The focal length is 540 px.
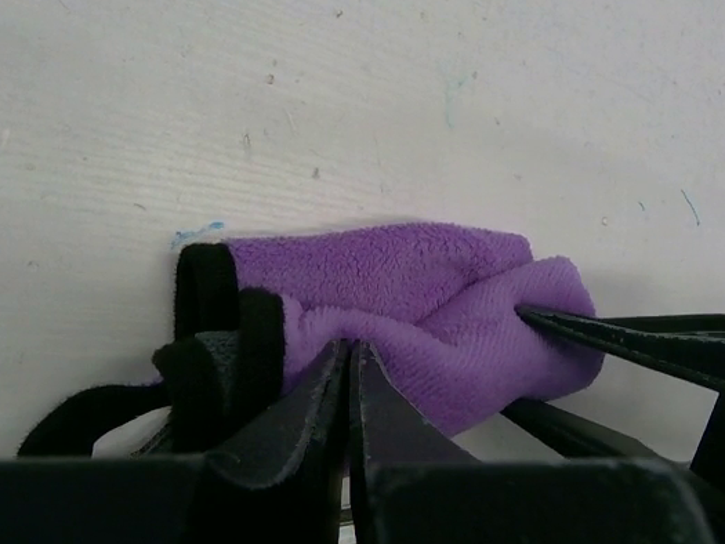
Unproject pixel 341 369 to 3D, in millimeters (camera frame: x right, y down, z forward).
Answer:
(-5, 22, 123)

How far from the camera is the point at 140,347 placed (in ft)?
0.479

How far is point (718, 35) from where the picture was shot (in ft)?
0.992

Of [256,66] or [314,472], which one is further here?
[256,66]

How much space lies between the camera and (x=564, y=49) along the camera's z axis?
0.235m

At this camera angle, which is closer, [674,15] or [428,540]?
[428,540]

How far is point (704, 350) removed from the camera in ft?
0.455

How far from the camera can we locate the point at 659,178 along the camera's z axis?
267 millimetres

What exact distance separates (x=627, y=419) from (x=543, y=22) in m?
0.183

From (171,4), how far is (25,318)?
9.4 cm

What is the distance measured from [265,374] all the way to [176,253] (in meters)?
0.051

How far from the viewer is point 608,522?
0.102ft

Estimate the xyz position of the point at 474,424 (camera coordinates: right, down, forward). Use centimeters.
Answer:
(3.3, 4.5, 15.8)

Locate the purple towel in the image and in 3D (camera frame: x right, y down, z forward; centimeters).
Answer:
[399,282], at (1.2, 0.3, 16.6)

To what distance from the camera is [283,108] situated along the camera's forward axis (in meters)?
0.169

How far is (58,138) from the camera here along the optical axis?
0.454 feet

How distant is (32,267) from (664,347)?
0.546 ft

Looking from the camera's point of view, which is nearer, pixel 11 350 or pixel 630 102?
pixel 11 350
